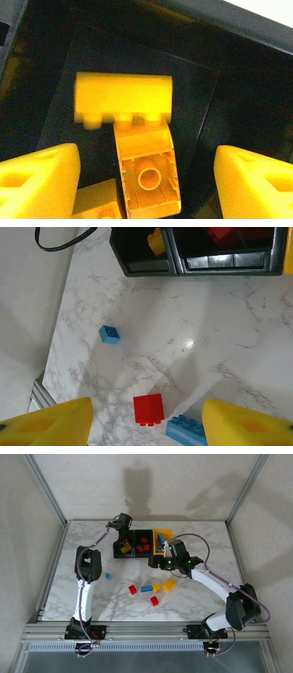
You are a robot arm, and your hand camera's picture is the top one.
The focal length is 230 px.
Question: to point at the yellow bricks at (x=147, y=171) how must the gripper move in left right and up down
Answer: Left 0.000 m, down 0.035 m

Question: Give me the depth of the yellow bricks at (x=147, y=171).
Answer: 0.132 m

